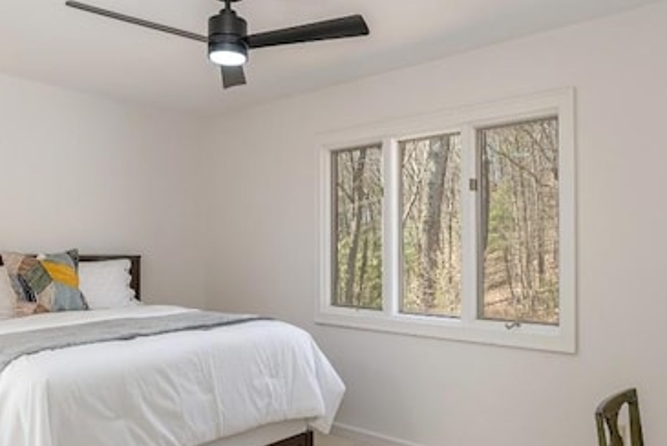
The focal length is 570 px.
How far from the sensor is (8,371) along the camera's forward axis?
2.21m

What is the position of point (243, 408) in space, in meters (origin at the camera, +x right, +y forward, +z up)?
(-0.41, 2.63, -0.86)

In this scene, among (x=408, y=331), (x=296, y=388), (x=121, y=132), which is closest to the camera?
(x=296, y=388)

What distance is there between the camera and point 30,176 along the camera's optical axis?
4020 mm

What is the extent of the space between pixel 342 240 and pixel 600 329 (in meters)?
1.85

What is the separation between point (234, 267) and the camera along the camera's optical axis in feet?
15.4

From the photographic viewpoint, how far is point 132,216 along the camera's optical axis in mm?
4566

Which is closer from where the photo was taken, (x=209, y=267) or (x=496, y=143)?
(x=496, y=143)

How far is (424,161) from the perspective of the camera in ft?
11.8

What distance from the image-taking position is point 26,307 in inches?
136

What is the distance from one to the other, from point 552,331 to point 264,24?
2157 mm

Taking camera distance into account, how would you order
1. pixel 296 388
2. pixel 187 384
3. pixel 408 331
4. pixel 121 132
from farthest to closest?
pixel 121 132 > pixel 408 331 > pixel 296 388 > pixel 187 384

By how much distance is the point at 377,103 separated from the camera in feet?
12.2

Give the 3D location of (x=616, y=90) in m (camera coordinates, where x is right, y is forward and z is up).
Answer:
(1.36, 2.71, 0.63)

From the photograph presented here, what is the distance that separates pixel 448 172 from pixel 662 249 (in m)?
1.29

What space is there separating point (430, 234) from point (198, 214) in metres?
2.27

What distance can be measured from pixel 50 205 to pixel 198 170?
1255 mm

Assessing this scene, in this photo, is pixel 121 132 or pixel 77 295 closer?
pixel 77 295

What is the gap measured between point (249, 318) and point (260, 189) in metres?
1.52

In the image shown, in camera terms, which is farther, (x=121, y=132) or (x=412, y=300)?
(x=121, y=132)

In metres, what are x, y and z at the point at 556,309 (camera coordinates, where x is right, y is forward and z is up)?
(1.18, 2.97, -0.46)

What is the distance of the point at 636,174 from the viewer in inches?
104

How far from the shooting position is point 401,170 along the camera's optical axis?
3.69m
